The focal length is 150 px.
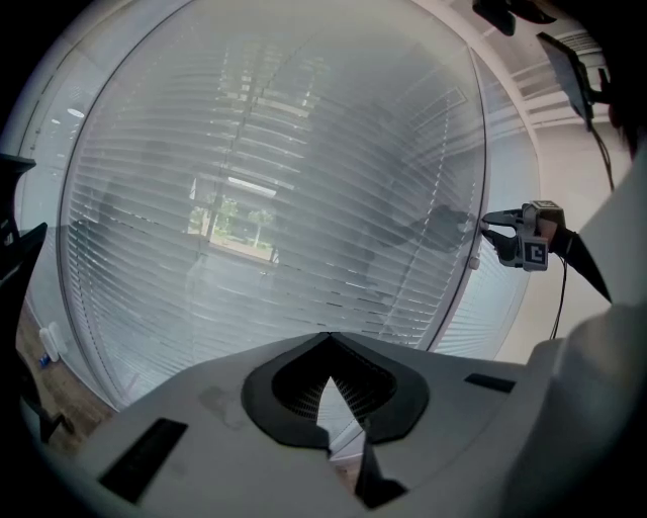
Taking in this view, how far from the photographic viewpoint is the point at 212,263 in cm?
20.0

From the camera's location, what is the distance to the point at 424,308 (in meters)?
0.312

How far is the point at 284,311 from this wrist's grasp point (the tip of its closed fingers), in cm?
15.2

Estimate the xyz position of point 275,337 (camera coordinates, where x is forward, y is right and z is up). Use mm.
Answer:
(243, -87, -138)

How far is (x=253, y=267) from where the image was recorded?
0.706ft

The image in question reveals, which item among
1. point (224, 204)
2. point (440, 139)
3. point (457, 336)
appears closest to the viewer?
point (224, 204)

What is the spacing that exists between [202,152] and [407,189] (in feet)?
1.140

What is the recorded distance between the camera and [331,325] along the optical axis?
262 mm

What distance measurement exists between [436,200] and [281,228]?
309mm

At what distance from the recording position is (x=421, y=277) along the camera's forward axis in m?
0.291

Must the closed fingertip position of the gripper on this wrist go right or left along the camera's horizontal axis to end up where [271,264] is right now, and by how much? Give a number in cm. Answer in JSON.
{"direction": "left", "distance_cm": 8.9}

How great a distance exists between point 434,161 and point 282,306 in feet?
1.351

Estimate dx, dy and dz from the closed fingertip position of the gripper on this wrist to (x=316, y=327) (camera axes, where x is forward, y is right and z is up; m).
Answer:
(0.146, -0.023, -0.068)

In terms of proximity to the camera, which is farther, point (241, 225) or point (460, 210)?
point (460, 210)

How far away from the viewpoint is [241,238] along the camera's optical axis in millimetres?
204

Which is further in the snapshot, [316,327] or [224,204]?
[316,327]

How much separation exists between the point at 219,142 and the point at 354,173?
213 millimetres

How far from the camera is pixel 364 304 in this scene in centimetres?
27.0

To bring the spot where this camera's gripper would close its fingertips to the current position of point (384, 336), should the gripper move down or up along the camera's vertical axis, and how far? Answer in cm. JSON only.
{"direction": "down", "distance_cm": 11.6}

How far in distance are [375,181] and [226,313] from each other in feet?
1.076

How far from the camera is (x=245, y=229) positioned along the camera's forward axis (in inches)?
7.99

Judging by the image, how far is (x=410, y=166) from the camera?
0.794ft

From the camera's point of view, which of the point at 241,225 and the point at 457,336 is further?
the point at 457,336

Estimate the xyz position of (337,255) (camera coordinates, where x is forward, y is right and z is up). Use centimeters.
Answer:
(24.2, 1.9, 0.5)

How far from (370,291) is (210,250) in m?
0.272

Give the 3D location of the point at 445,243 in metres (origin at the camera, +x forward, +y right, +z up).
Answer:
(0.291, 0.268, 0.034)

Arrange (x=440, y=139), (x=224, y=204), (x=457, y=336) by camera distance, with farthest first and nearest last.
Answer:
(x=457, y=336)
(x=440, y=139)
(x=224, y=204)
